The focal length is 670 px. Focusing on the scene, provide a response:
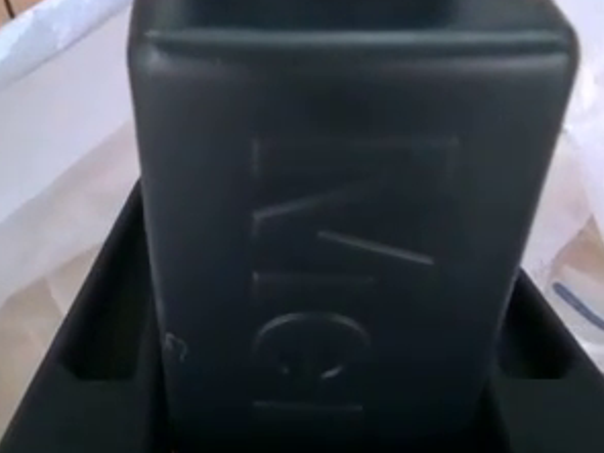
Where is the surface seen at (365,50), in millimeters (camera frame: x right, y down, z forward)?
(5, -14, 52)

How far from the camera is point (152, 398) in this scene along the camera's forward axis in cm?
7.7

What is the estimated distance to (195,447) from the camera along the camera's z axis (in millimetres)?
80

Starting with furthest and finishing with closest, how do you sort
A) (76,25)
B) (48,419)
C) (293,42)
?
(76,25) → (48,419) → (293,42)

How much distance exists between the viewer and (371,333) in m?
0.070

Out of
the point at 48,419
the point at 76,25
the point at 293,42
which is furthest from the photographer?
the point at 76,25

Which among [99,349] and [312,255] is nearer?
[312,255]

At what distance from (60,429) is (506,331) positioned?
0.060m

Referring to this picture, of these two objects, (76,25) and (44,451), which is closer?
(44,451)

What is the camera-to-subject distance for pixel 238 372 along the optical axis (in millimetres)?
72

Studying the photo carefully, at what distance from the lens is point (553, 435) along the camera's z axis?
0.077 metres

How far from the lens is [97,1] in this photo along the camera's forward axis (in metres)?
0.136

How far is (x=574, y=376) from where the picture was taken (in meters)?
0.086

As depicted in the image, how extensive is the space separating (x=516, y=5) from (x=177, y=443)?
0.196 feet

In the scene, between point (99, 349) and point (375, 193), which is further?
point (99, 349)

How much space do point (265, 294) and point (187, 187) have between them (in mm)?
14

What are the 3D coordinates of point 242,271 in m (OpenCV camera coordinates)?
(-0.006, 0.004, 0.064)

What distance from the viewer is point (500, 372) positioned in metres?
0.089

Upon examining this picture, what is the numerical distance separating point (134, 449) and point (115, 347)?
18 mm

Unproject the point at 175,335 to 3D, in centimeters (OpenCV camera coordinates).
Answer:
(-1.3, 1.1, 6.9)

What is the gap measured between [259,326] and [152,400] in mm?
18

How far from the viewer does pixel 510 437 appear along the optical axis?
76 millimetres

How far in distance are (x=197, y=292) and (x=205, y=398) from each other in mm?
16
